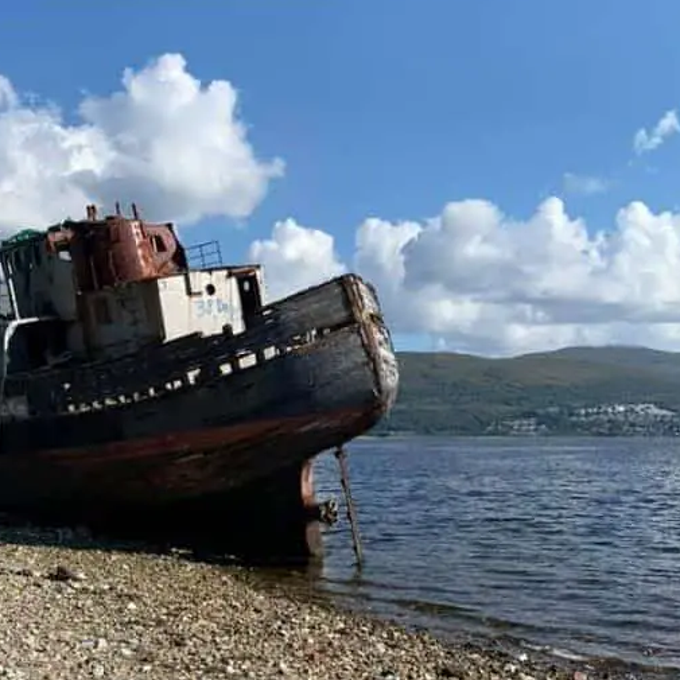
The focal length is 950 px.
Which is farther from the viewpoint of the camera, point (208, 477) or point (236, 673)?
point (208, 477)

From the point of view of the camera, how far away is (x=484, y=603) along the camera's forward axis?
19824 mm

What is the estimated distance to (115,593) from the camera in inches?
647

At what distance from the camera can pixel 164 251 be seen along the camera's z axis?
27.7m

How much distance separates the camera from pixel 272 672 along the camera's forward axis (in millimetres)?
11252

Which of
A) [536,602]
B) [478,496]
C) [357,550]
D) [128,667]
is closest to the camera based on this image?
[128,667]

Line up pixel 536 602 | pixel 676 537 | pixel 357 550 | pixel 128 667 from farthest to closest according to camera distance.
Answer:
pixel 676 537
pixel 357 550
pixel 536 602
pixel 128 667

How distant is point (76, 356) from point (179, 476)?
499 centimetres

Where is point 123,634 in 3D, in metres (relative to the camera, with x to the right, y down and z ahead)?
(-2.95, 4.02, 12.75)

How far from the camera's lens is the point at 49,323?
26.4 metres

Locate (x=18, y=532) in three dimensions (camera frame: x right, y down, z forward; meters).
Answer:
(-8.35, 4.99, 24.20)

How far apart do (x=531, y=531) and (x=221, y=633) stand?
73.2ft

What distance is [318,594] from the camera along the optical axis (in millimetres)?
19575

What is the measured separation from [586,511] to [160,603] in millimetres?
30652

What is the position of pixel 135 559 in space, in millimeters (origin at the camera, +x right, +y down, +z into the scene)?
(-4614, 4947, 21140)

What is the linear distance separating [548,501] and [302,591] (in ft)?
101

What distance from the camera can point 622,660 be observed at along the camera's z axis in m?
15.2

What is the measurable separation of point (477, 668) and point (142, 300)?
14.5 metres

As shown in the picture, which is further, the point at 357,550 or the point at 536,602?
the point at 357,550

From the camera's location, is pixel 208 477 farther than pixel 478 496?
No

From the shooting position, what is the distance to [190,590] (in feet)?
57.7

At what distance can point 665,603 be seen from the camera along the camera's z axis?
20457 millimetres

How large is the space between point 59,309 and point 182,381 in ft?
19.4
